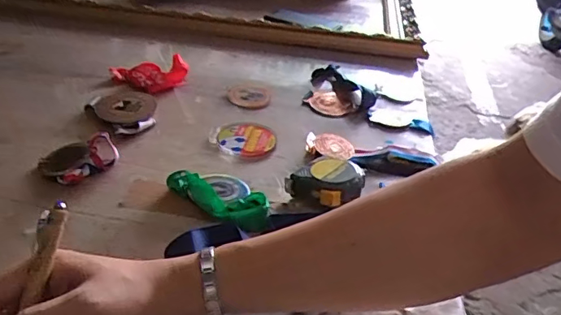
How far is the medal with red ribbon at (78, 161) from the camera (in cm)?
51.9
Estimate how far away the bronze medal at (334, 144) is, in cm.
60.9
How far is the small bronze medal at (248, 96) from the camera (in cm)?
70.8
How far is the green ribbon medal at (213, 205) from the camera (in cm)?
49.6
